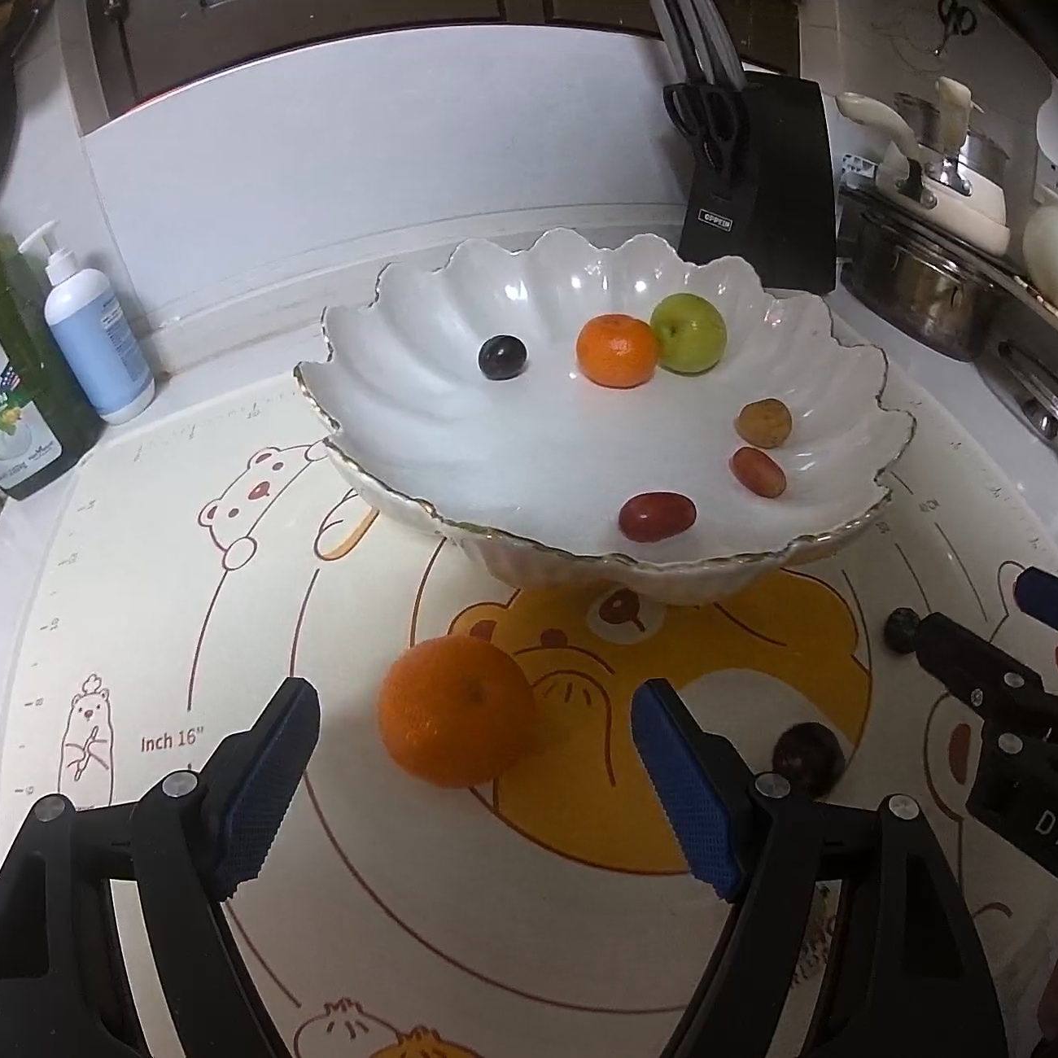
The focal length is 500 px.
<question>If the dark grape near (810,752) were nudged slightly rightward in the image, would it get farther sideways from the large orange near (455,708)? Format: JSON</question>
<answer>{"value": "yes"}</answer>
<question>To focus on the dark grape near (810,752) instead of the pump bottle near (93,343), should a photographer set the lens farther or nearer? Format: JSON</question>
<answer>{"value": "nearer"}</answer>
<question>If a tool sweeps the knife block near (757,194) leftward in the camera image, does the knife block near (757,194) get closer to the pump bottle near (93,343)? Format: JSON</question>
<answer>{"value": "yes"}</answer>
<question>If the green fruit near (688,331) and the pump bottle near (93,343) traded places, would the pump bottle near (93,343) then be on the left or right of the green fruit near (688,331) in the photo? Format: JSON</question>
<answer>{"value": "right"}</answer>
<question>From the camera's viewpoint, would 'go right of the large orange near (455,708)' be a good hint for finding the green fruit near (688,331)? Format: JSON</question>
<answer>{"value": "yes"}</answer>
